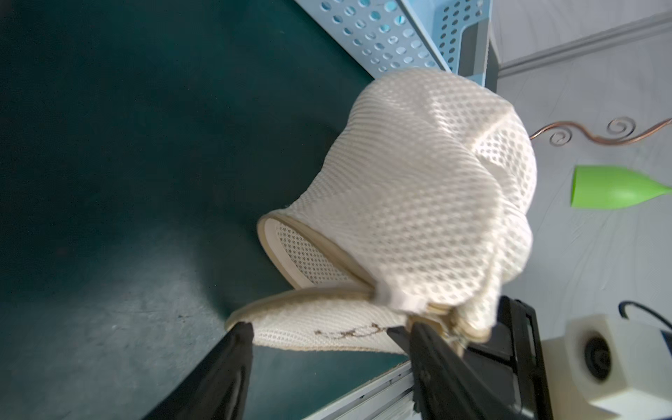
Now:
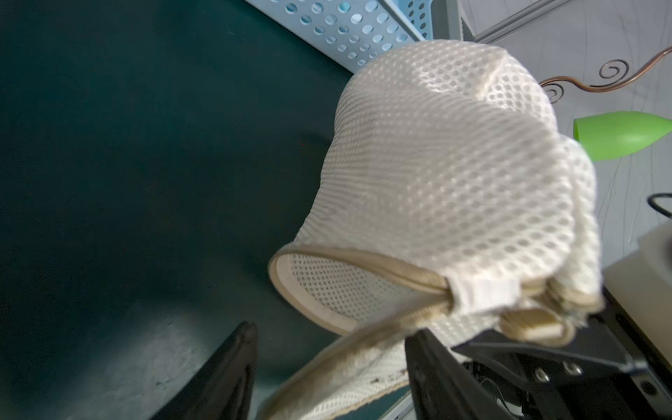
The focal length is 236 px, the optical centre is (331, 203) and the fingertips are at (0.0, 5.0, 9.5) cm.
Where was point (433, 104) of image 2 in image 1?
[428, 140]
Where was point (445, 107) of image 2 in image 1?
[436, 147]
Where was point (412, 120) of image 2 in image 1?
[407, 147]
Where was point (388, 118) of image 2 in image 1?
[390, 137]
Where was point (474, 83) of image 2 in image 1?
[476, 127]
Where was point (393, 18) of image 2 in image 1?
[425, 46]
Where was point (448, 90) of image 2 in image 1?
[454, 125]
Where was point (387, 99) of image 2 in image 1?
[395, 119]
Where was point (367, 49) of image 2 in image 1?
[397, 67]
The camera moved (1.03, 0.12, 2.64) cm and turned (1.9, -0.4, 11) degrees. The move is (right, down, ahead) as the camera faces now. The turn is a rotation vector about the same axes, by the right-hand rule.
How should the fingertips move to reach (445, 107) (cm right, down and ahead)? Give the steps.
In image 1: (436, 147)
Lens distortion: small, but non-square pixels can throw off triangulation
Depth ≈ 9.4 cm
Right of the camera ≈ 4.5 cm
Down from the camera ≈ -3.5 cm
From the fingertips = (right, down, depth) − fingertips = (4.5, -3.5, 9.4) − (0.0, 5.0, 9.5) = (4.5, -8.5, -0.1) cm
Between the fingers? no
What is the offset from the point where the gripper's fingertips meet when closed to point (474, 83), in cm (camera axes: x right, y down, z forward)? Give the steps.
In image 1: (476, 127)
Lens distortion: small, but non-square pixels can throw off triangulation
Depth ≈ 10.3 cm
Right of the camera ≈ 6.2 cm
Down from the camera ≈ -4.9 cm
From the fingertips = (right, down, depth) − fingertips = (6.2, -4.9, 10.3) − (0.0, 5.0, 9.5) = (6.2, -9.9, 0.8) cm
Between the fingers? no
